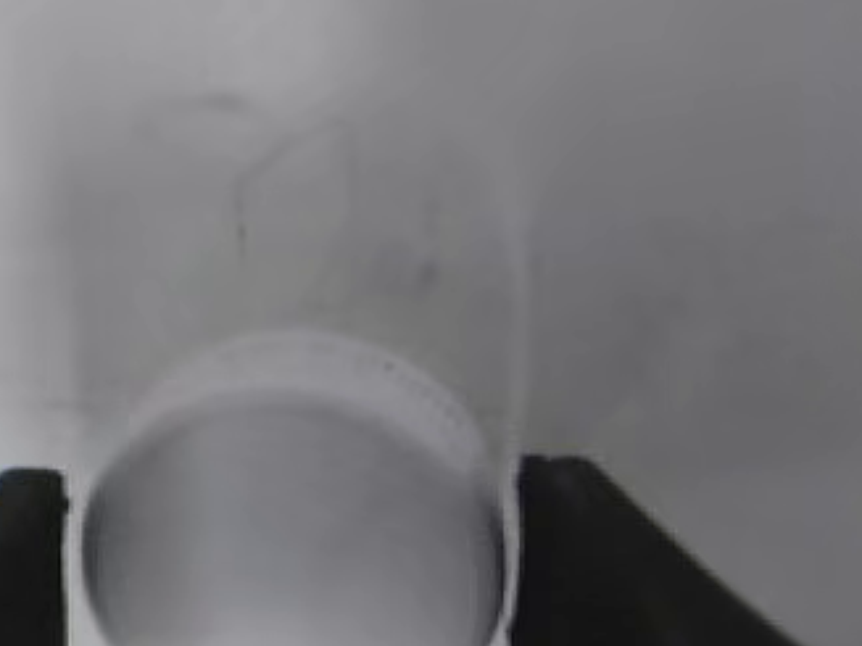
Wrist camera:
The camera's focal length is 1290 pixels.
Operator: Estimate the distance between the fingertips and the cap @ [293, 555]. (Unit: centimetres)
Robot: Measured at the fingertips, my distance to the cap @ [293, 555] is 0.9 centimetres.
